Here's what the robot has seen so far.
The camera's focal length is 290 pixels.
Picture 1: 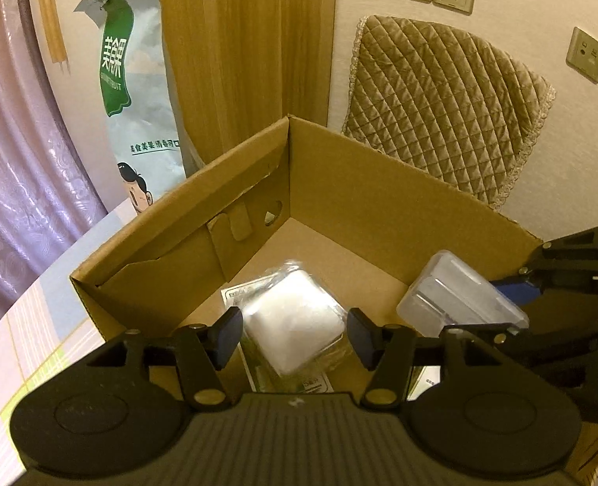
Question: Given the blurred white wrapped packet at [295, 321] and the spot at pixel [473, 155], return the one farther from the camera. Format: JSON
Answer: {"answer": "spot at pixel [473, 155]"}

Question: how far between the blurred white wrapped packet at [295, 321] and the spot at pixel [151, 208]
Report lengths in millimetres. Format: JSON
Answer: {"answer_mm": 119}

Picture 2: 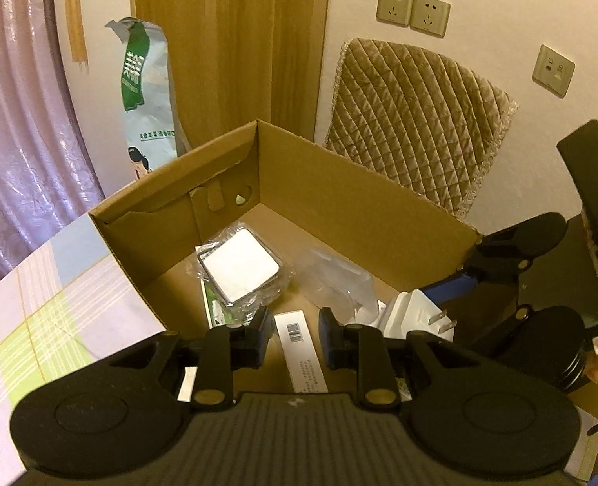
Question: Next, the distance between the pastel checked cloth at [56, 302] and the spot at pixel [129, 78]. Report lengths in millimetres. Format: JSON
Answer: {"answer_mm": 287}

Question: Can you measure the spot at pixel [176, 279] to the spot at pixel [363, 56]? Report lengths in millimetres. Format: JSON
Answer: {"answer_mm": 598}

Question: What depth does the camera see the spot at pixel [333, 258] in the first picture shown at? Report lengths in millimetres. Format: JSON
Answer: {"answer_mm": 301}

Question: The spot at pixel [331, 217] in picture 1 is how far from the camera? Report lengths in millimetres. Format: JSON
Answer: {"answer_mm": 288}

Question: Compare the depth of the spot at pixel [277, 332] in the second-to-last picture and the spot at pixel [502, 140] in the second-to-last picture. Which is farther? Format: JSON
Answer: {"answer": "spot at pixel [502, 140] in the second-to-last picture"}

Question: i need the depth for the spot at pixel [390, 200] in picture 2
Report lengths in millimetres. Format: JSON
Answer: {"answer_mm": 258}

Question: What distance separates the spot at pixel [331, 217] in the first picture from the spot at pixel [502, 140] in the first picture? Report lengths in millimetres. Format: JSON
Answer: {"answer_mm": 422}

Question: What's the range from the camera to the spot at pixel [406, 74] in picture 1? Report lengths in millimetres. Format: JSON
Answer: {"answer_mm": 493}

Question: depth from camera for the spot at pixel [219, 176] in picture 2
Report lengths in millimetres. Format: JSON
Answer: {"answer_mm": 307}

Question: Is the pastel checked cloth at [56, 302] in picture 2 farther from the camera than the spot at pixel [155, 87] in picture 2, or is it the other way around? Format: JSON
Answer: {"answer": "pastel checked cloth at [56, 302] in picture 2"}

